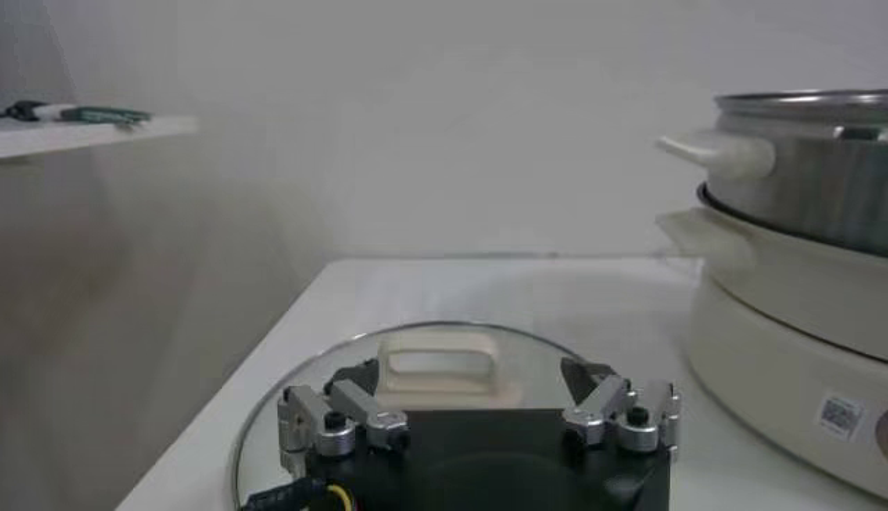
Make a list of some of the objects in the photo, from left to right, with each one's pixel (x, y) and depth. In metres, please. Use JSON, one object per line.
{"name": "glass pot lid", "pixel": [433, 364], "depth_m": 0.331}
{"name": "white electric cooker", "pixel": [790, 322], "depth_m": 0.270}
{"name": "stainless steel steamer pot", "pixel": [810, 164], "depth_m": 0.244}

